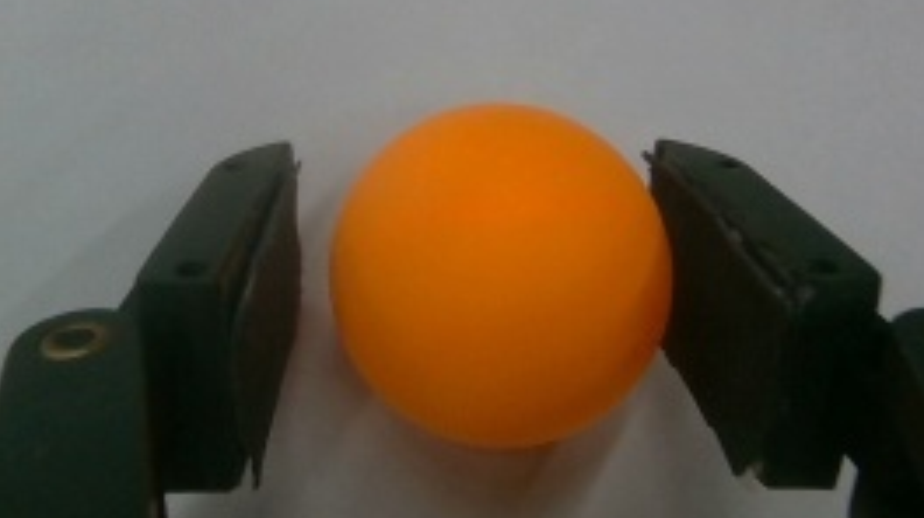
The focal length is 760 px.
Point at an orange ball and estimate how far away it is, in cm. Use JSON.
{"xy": [498, 243], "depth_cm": 6.6}
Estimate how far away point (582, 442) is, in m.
0.103
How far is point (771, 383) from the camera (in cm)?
6.8
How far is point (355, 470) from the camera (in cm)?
9.8
